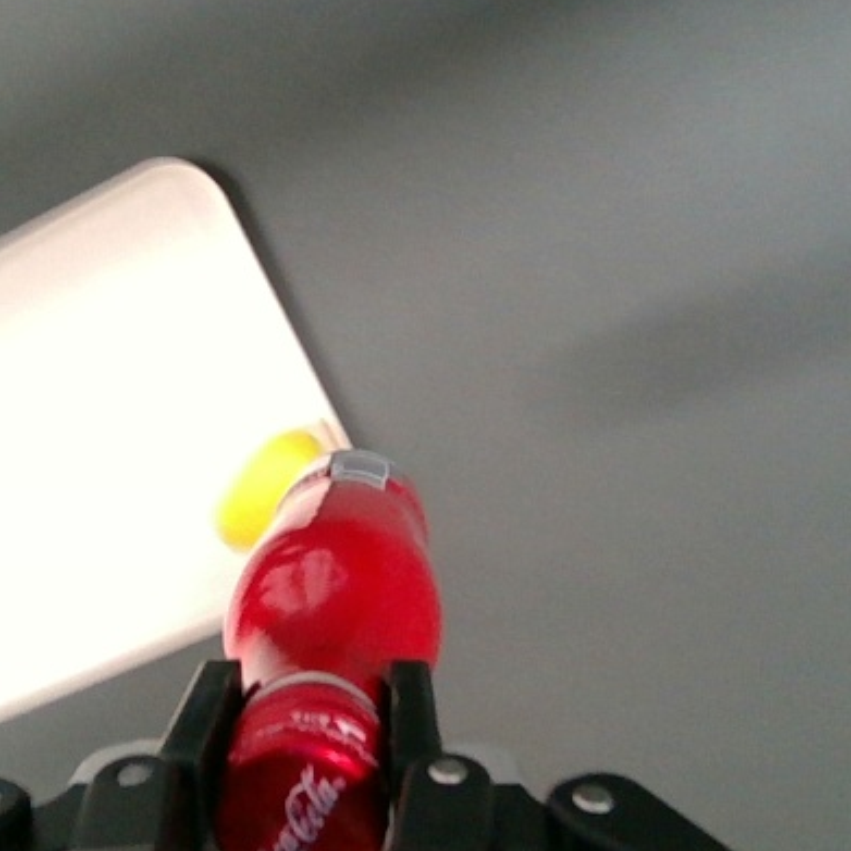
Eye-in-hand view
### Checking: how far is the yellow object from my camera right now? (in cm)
Approx. 47.5 centimetres

